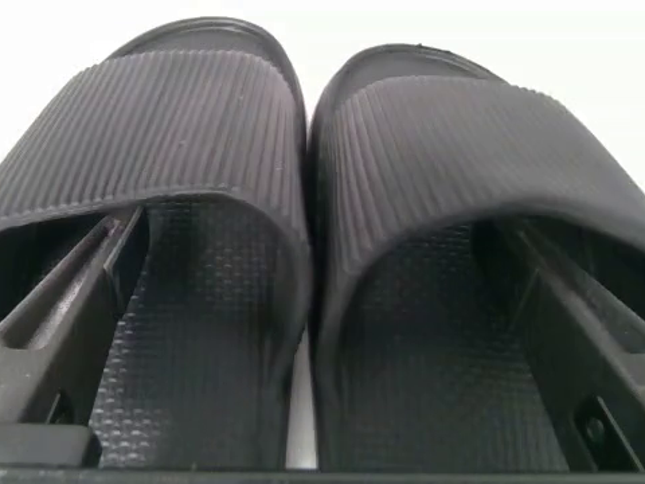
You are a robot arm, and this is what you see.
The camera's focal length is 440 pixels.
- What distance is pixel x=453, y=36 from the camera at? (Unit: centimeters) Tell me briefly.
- It's roughly 20.3 centimeters from the lens.
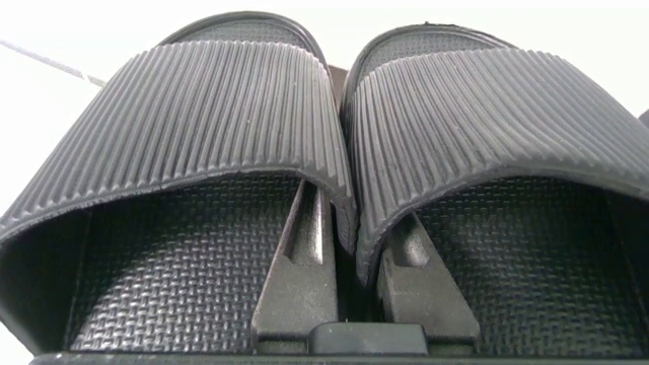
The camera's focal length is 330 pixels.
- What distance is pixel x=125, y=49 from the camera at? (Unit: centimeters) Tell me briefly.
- It's roughly 36.1 centimeters from the lens.
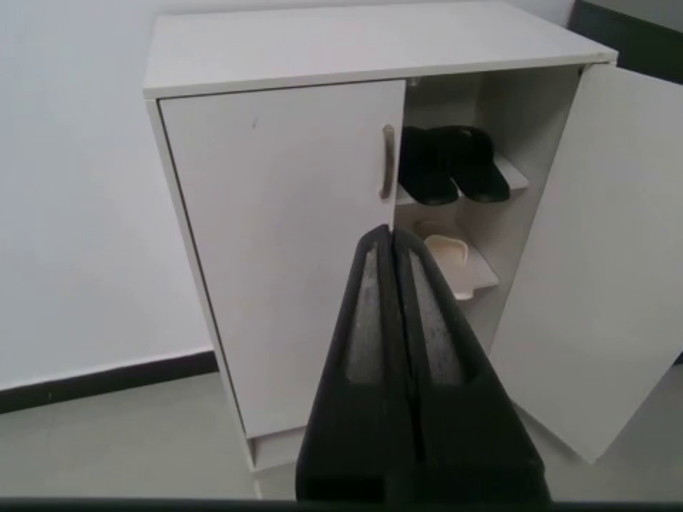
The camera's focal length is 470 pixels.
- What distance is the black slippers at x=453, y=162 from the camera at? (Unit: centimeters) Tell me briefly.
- It's roughly 73.1 centimeters from the lens.
